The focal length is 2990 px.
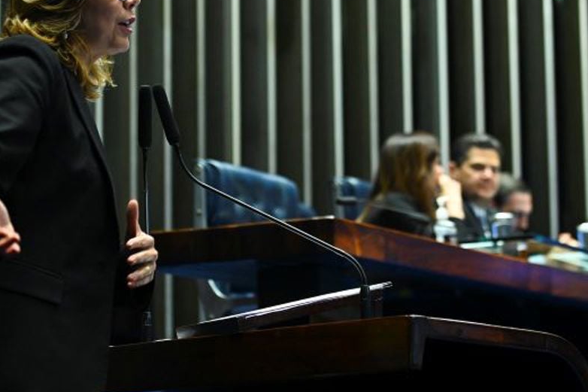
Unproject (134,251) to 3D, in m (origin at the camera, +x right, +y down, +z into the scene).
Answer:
(-0.20, 0.07, 3.83)

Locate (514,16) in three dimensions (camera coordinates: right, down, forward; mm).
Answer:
(1037, -841, 14077)

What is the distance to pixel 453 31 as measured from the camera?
1418 centimetres

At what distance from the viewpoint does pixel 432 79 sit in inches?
542

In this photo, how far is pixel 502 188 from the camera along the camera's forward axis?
39.9 ft

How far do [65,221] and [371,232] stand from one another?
118 inches

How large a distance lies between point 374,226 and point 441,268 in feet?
1.59

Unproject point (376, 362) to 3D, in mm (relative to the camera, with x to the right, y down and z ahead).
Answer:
(108, 218, 3926)

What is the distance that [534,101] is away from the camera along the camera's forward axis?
14.1 metres

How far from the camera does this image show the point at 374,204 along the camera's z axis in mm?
9008

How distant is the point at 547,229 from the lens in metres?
13.8

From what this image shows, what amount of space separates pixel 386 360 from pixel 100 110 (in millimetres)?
8619

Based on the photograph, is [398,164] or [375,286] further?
[398,164]

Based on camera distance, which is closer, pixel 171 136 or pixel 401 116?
pixel 171 136

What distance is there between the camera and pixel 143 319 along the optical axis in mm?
4616

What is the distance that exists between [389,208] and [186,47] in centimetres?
458

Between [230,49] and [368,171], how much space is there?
1028mm

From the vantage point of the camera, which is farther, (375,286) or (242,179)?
(242,179)

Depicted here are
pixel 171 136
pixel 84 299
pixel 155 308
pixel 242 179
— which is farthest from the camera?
pixel 155 308

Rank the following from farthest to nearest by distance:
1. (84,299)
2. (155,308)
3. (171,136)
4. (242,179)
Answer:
1. (155,308)
2. (242,179)
3. (171,136)
4. (84,299)

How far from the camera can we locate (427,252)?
6893 mm

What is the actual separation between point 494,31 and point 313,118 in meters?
1.21

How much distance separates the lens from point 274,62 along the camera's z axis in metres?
13.1
